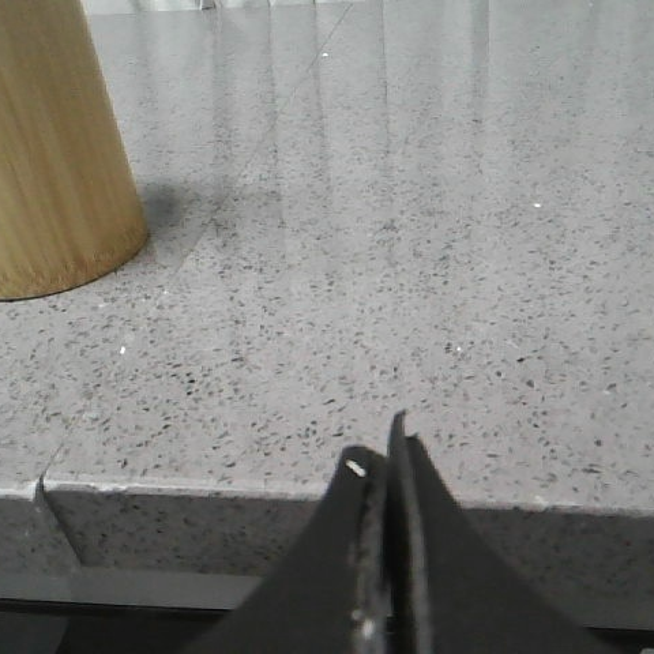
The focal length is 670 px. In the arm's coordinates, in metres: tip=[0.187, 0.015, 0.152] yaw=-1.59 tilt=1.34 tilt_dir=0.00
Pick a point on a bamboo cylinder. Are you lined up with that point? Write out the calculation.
Bamboo cylinder: pixel (23, 145)
Going straight down, the gripper lands at: (410, 645)
Offset right in the picture ≈ -0.121 m
Offset up in the picture ≈ 0.147 m
Picture right, in the arm's axes = (cos(yaw), sin(yaw)) = (cos(-1.59), sin(-1.59)) = (-0.019, -1.000)
Picture up, in the arm's axes = (-sin(yaw), cos(yaw)) = (1.000, -0.019)
Move = offset right × picture right + offset up × picture up = -0.121 × (-0.019, -1.000) + 0.147 × (1.000, -0.019) = (0.149, 0.118) m
Target = tip + move = (0.187, 0.015) + (0.149, 0.118) = (0.336, 0.133) m
Distance to move = √(0.149² + 0.118²) = 0.190 m
Lined up (within 0.02 m)? 0.190 ≥ 0.02, so no
